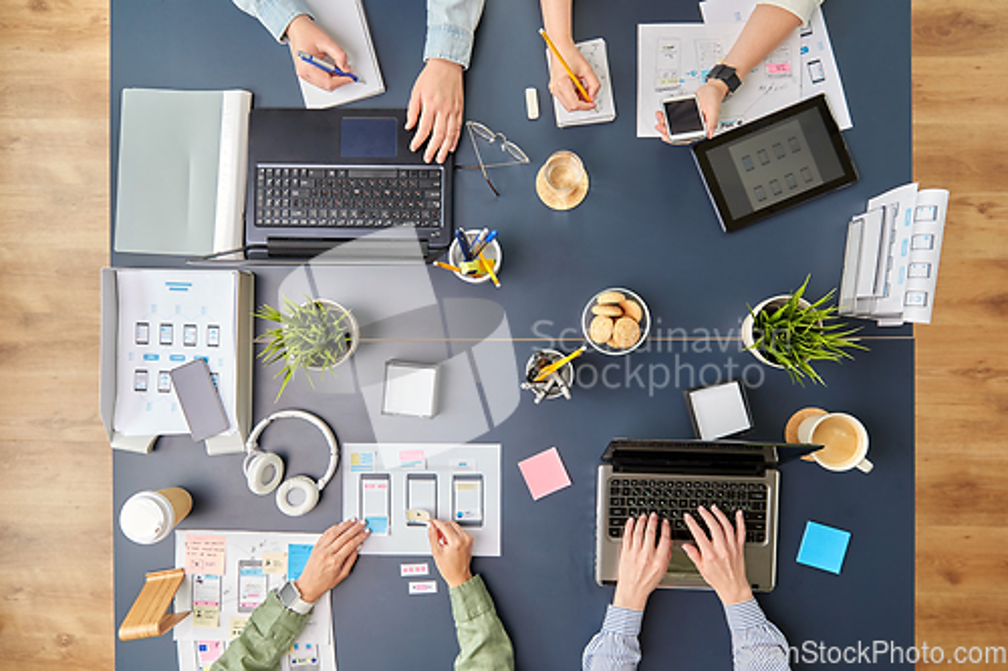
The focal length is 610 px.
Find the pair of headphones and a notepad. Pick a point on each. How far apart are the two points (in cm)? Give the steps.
Pair of headphones: pixel (275, 466), depth ≈ 113.1 cm
Notepad: pixel (599, 99), depth ≈ 112.4 cm
Gap across the image ≈ 89.8 cm
Depth gap = 113.1 - 112.4 = 0.7 cm
Straight-line distance = √(gap across the image² + depth gap²) = √(89.8² + 0.7²) = 89.8 cm
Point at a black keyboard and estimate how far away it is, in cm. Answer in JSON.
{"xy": [349, 196], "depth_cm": 111.0}
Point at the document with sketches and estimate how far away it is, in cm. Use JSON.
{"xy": [172, 343], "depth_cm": 111.3}
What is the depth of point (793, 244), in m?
1.11
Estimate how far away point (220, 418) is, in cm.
111.5
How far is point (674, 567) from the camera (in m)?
1.10
